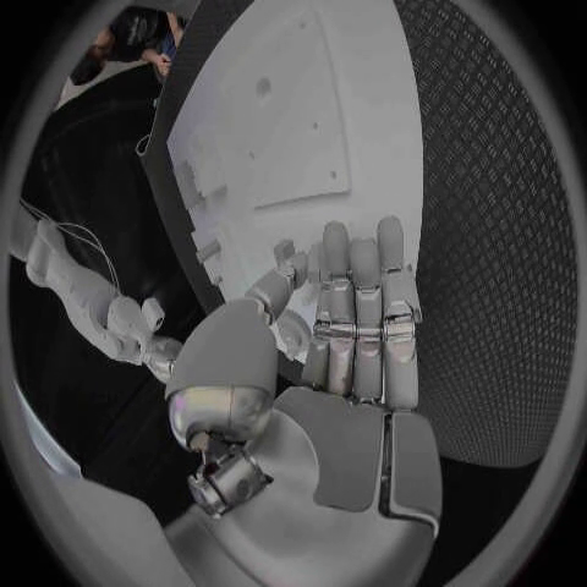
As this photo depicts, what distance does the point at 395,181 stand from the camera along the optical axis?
0.285ft

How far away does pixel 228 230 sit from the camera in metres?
0.22

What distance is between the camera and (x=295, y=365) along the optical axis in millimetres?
335

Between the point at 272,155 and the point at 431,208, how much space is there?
126mm

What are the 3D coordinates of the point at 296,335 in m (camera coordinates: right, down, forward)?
(0.002, 0.045, 0.225)

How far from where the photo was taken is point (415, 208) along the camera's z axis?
8.7 centimetres

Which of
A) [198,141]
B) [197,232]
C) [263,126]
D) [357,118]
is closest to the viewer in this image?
[357,118]

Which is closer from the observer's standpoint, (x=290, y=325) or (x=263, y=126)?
(x=263, y=126)

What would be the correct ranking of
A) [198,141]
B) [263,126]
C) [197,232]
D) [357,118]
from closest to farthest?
[357,118]
[263,126]
[198,141]
[197,232]

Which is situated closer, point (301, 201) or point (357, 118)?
point (357, 118)

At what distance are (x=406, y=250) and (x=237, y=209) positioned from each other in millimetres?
185

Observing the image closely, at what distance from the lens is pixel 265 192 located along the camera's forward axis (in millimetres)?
143

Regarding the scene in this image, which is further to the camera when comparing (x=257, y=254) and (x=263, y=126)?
(x=257, y=254)

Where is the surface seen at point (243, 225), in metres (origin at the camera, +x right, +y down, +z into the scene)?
(-0.065, -0.070, 0.196)

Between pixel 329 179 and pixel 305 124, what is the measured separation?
37 mm

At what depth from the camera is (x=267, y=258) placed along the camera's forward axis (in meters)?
0.20

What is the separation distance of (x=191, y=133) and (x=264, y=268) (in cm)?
20.6

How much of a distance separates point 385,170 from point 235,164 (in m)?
0.15

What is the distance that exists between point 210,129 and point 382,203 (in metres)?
0.19

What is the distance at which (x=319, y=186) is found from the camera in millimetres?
111

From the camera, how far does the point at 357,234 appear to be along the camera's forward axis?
121mm

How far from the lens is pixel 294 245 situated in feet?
0.52

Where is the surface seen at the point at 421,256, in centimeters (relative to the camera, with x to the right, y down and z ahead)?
(9.6, -2.3, 10.3)
